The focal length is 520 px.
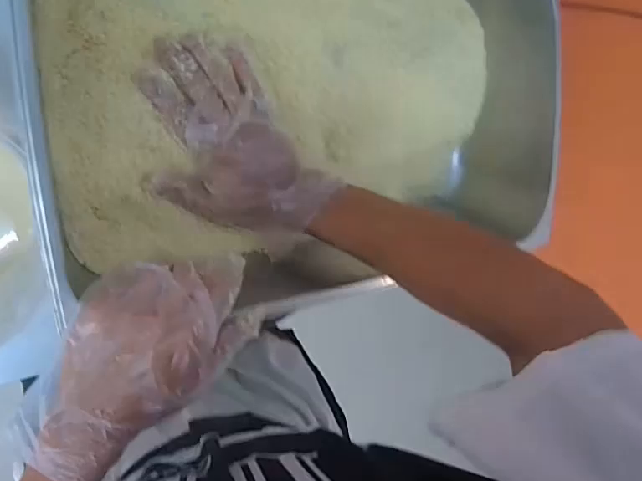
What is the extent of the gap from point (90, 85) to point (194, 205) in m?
0.13

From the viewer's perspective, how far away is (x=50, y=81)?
1.144 feet

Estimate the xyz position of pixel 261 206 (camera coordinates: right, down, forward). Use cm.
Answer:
(-5.1, -2.9, 44.2)

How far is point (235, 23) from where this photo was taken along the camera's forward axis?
43.9 centimetres

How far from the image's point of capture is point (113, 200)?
40.3 cm

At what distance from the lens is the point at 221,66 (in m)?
0.43

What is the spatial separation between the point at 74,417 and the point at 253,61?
33.8 cm

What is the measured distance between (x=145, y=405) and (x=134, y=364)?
3.2 centimetres

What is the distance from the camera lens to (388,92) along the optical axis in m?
0.51

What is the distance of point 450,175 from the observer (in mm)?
635

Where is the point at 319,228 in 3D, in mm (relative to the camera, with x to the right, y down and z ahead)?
(-1, -10, 422)

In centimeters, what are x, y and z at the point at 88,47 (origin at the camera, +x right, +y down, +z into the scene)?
(-17.8, -16.4, 36.8)

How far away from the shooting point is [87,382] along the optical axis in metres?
0.29

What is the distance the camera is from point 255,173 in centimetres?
43.5

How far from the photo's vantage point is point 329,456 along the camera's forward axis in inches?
12.43
